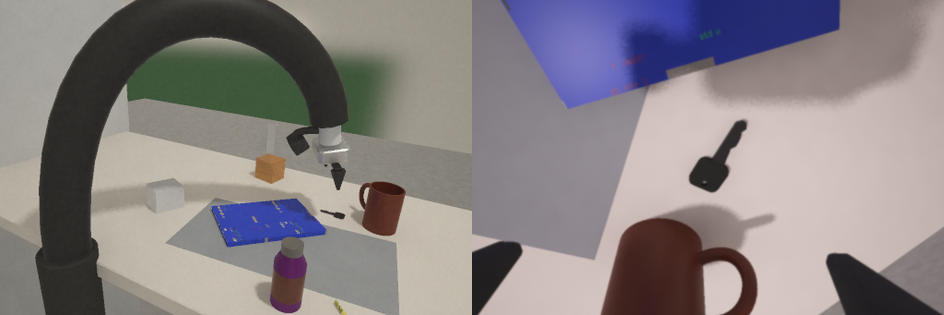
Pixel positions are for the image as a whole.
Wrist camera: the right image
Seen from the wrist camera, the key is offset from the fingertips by 1.3 centimetres to the right.
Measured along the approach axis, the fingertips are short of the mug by 5.4 centimetres.
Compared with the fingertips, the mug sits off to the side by 1.5 centimetres to the left.
